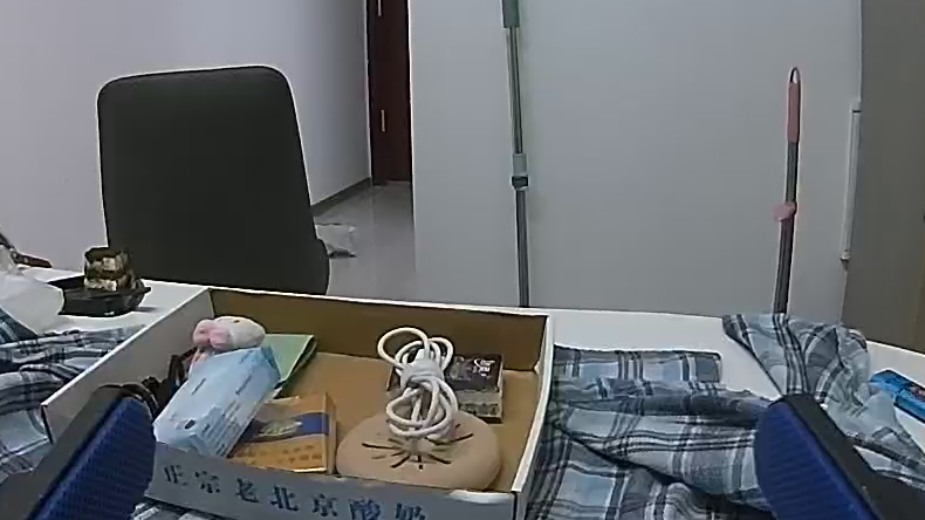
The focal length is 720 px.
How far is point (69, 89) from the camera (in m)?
2.115
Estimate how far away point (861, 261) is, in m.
1.217
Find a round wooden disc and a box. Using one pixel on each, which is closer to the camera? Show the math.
Round wooden disc: pixel (466, 460), depth ~ 32.1 cm
Box: pixel (369, 513), depth ~ 27.7 cm
Compare the depths: 27.7 < 32.1
Closer to the camera: box
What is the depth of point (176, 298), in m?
0.602
